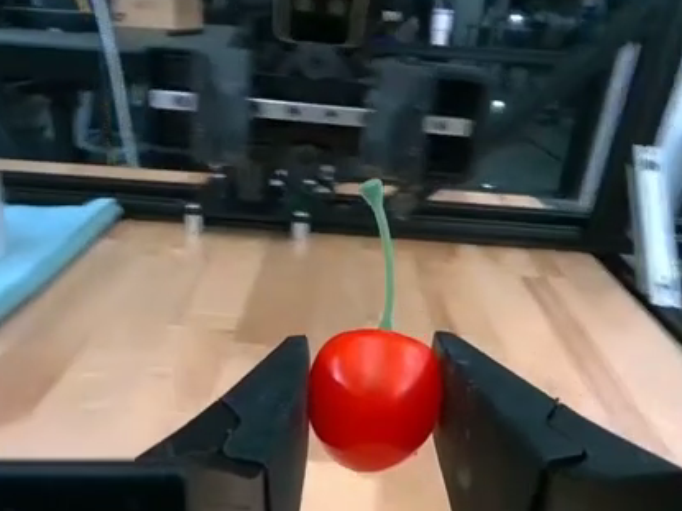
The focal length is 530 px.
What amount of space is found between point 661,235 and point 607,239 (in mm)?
68

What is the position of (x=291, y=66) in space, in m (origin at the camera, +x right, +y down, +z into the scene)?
(-0.028, -0.105, 0.296)

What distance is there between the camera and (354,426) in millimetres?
91

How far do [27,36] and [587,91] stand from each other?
82.1cm

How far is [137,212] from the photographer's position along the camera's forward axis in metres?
0.54

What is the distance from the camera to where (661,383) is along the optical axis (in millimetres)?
353

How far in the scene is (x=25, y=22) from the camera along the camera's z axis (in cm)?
84.7

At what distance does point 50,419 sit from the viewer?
10.85 inches

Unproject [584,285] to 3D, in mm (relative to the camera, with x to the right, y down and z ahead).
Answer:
(216, 27, 479)

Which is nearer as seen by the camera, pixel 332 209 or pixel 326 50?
pixel 326 50

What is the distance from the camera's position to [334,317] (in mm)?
394

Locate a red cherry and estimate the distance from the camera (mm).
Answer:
[372,400], 91 mm

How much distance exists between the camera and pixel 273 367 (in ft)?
0.29

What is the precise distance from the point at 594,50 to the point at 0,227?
53.2cm

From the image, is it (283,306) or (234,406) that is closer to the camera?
(234,406)

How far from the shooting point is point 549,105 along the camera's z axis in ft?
1.65

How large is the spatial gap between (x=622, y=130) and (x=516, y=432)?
517 millimetres

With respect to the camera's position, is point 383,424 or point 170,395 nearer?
point 383,424
